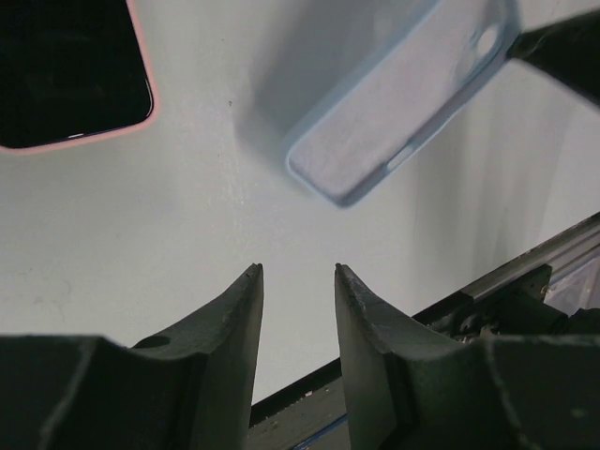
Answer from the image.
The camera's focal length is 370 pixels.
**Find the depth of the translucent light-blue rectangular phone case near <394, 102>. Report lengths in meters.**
0.220 m

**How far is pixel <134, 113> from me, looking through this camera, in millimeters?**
175 mm

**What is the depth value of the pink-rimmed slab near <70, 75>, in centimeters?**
15.8 cm

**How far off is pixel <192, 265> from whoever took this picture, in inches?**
9.1 in

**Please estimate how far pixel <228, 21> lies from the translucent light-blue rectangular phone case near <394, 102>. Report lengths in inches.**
4.0 in

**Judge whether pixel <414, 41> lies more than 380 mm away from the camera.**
No

